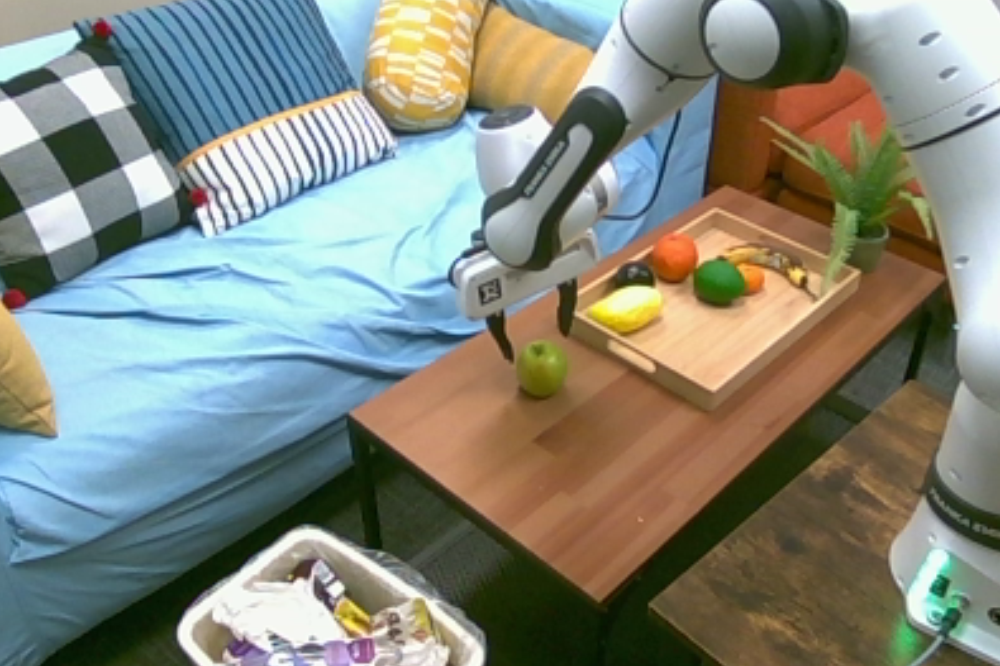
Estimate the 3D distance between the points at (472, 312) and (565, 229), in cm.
23.0
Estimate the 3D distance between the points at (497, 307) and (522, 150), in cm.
22.4
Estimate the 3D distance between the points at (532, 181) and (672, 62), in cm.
19.8
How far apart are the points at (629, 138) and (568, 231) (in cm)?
14.9
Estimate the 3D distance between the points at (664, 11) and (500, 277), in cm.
45.9
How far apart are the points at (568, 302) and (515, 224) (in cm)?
29.5
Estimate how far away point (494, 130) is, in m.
1.156
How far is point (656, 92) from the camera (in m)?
0.965
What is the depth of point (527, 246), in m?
1.087
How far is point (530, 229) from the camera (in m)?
1.075
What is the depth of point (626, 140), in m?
0.996
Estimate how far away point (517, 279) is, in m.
1.283
